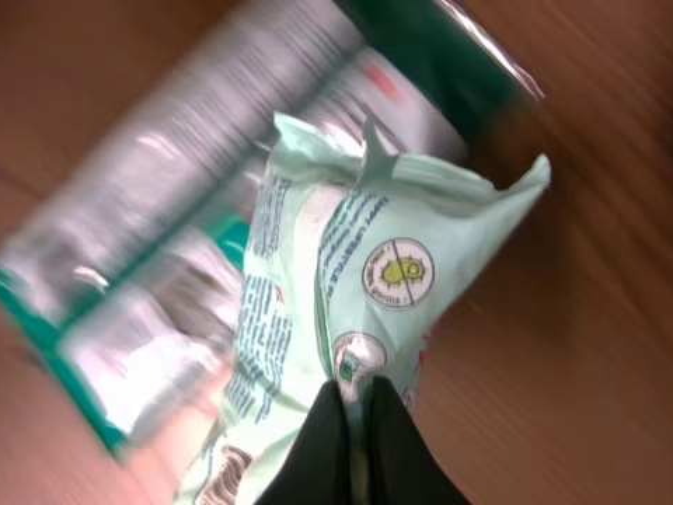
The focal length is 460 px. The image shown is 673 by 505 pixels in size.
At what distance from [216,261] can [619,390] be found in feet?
0.719

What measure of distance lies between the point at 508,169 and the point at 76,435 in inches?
11.56

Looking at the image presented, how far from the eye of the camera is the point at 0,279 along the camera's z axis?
11.08 inches

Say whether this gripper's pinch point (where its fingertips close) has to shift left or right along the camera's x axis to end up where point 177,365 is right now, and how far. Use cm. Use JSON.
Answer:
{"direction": "left", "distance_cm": 8.9}

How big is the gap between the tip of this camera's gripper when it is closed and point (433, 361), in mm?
157

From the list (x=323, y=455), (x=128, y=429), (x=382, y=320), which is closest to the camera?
(x=323, y=455)

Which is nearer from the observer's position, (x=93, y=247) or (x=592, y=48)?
(x=592, y=48)

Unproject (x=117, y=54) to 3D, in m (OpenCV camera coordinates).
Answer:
(-0.133, -0.121, 0.277)

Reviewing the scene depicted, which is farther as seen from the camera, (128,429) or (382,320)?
(128,429)

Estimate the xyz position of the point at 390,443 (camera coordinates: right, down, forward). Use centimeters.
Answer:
(0.8, 2.8, 6.7)

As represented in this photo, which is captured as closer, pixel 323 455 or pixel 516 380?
pixel 323 455

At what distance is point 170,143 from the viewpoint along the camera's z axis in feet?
0.848

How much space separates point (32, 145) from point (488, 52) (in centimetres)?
27.6

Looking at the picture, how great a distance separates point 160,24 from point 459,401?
10.88 inches

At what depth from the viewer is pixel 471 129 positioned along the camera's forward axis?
9.08 inches

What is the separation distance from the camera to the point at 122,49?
0.907 feet

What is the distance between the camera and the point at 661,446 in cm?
22.1

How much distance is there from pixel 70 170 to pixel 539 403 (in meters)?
0.300

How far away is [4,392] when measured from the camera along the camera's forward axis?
0.285 meters

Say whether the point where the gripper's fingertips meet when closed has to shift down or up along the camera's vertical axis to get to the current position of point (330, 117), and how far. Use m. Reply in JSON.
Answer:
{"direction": "up", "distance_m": 0.105}

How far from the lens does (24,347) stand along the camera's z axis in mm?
283

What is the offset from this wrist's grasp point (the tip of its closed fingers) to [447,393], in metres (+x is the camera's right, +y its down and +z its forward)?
(0.057, 0.040, 0.145)

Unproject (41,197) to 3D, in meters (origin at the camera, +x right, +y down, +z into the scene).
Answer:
(-0.182, -0.034, 0.284)

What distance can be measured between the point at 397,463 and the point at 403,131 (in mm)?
194

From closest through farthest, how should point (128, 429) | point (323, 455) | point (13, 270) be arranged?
point (323, 455), point (128, 429), point (13, 270)

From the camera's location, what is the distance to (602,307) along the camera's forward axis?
8.95 inches

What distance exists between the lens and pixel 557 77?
0.765 feet
